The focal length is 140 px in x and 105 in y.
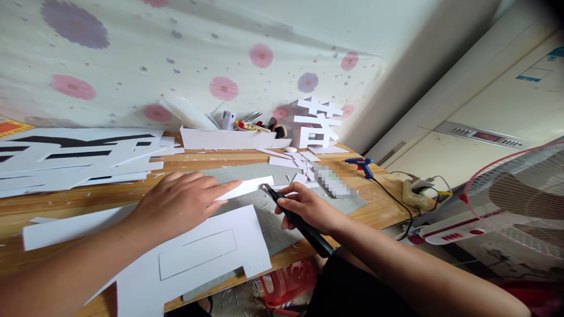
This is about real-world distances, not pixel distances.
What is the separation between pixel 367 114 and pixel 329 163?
0.520 meters

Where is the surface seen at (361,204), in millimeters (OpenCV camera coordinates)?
(225, 181, 390)

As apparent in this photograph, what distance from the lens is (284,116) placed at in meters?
0.641

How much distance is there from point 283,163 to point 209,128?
0.941ft

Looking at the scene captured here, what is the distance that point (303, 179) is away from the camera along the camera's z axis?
0.436 meters

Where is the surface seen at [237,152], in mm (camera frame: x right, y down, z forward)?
(-164, -23, 510)

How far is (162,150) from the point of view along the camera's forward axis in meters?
0.370

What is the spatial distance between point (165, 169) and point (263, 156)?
0.939 ft

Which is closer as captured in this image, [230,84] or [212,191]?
[212,191]

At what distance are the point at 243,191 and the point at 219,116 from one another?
0.448 metres

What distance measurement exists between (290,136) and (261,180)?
0.436 m

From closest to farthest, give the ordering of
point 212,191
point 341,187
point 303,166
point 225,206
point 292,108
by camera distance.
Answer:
point 212,191, point 225,206, point 341,187, point 303,166, point 292,108

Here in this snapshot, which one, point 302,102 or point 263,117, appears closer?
point 302,102

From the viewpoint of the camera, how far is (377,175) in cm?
58.0

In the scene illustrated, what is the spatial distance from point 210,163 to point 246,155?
0.129 meters

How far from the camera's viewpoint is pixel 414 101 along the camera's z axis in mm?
771

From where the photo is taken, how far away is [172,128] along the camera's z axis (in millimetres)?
530

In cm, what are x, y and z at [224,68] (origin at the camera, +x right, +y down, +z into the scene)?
(-18.5, -37.5, 44.1)

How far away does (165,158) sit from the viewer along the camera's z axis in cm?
39.9

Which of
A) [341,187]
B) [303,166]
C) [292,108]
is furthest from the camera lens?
[292,108]

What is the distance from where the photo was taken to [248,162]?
1.531 feet

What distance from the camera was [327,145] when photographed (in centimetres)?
67.0
